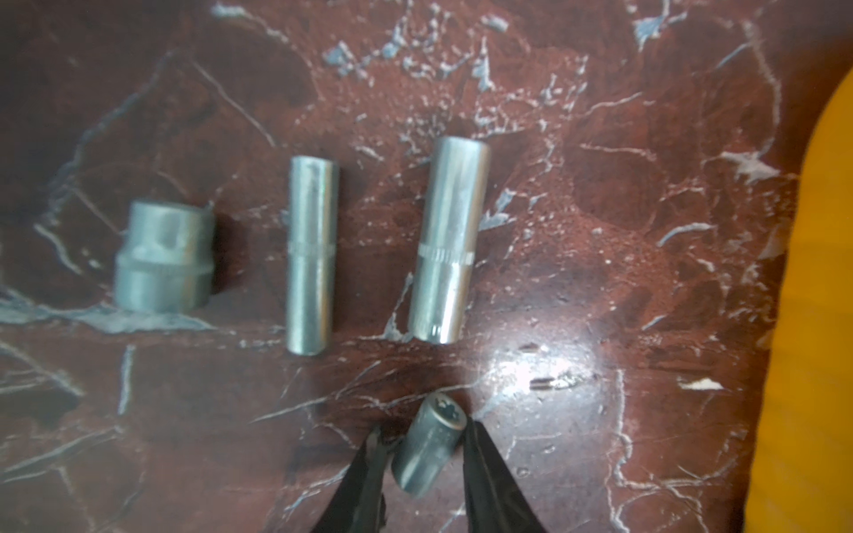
[INFO] required jaw opening for the short socket near (x=430, y=443): 0.6 inches.
[INFO] viewer distance to the short socket near (x=430, y=443): 3.4 inches.
